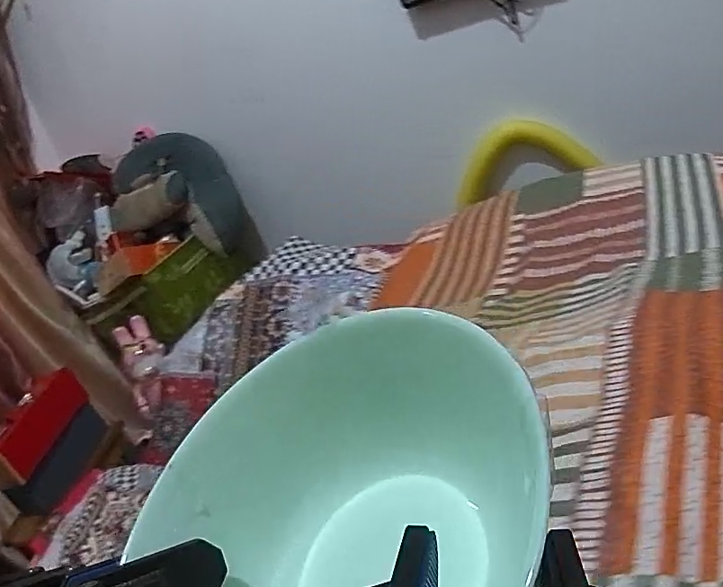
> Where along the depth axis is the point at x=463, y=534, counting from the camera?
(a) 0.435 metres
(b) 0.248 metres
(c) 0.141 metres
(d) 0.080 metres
c
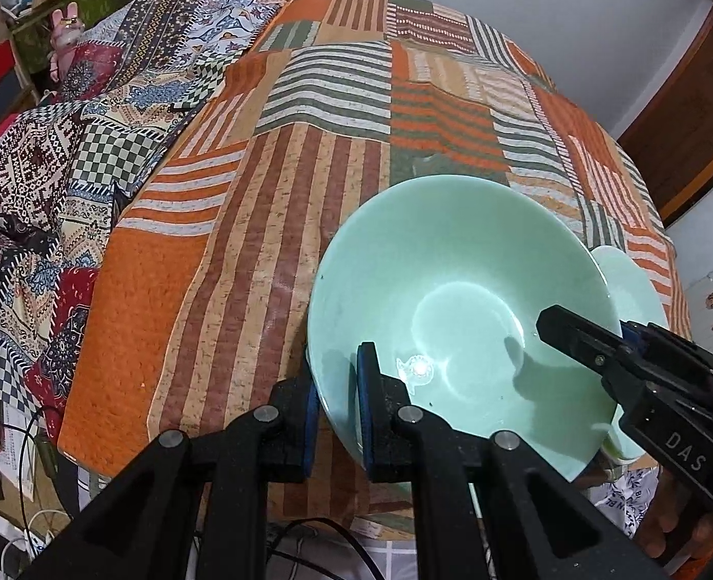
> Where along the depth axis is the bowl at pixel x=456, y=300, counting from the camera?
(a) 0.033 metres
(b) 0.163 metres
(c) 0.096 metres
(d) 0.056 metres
b
